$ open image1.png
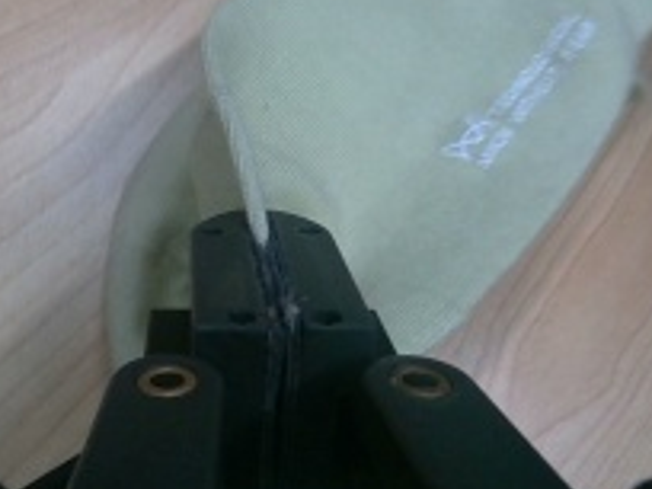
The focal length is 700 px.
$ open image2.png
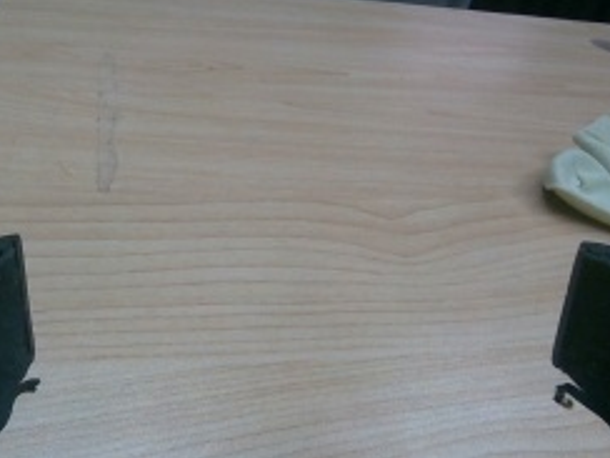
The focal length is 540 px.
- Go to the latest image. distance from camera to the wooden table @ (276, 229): 21.7 centimeters
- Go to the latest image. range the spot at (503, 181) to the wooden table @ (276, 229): 13.4 centimeters
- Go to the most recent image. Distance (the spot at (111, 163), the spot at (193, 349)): 10.9 centimeters
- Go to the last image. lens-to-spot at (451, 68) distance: 42.1 centimeters
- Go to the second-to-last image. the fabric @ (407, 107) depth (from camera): 16.8 centimeters
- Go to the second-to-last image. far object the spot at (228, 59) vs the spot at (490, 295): the spot at (490, 295)
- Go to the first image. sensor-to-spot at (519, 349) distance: 17.2 centimeters
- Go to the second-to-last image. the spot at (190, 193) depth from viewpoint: 14.9 centimeters
